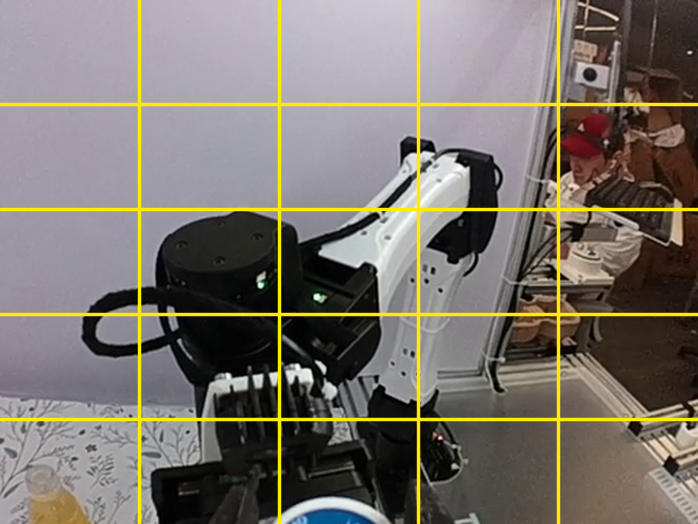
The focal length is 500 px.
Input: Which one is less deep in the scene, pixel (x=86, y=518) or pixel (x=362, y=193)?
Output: Pixel (x=86, y=518)
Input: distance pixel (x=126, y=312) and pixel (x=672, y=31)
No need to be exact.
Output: Approx. 461 cm
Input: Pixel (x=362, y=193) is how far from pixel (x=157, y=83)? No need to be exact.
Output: Approx. 33 cm
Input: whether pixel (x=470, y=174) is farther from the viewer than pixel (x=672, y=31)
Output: No
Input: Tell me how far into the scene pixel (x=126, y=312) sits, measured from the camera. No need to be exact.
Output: Approx. 72 cm
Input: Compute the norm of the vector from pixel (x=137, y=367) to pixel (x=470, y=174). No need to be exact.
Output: Approx. 62 cm
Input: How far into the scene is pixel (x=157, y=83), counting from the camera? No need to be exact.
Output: Approx. 61 cm
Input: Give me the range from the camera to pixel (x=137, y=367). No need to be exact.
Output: Approx. 76 cm
